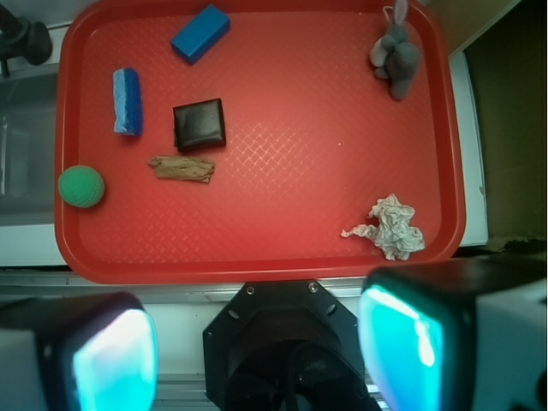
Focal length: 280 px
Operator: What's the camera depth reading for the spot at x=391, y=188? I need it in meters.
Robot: about 0.288 meters
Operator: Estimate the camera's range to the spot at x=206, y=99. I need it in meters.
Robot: about 0.289 meters
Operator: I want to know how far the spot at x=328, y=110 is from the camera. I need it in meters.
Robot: about 0.292 meters
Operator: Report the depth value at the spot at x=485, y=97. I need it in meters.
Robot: about 0.288 meters
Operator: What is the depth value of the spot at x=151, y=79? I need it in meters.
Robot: about 0.288 meters
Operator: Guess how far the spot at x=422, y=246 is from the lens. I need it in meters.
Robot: about 0.267 meters
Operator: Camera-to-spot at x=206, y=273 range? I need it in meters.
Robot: about 0.263 meters
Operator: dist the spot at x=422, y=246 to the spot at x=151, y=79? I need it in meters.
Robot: about 0.321 meters
